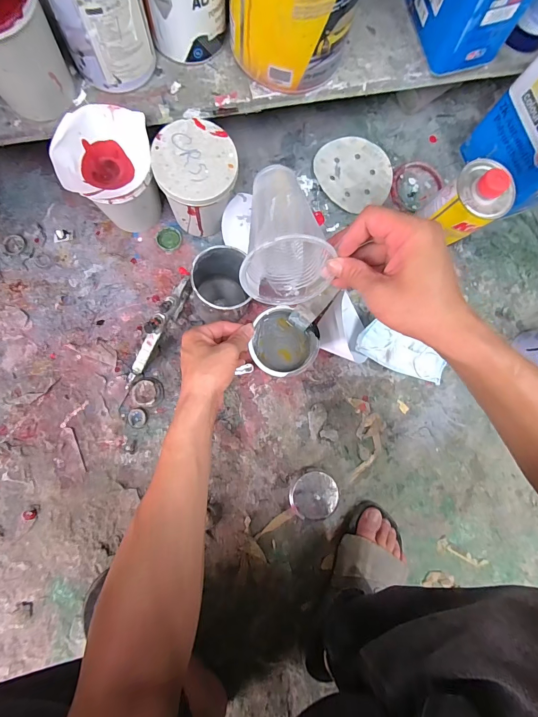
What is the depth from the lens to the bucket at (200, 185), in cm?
51.1
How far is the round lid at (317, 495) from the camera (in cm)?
54.3
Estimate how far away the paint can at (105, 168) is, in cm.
49.5
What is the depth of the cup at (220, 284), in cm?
47.1
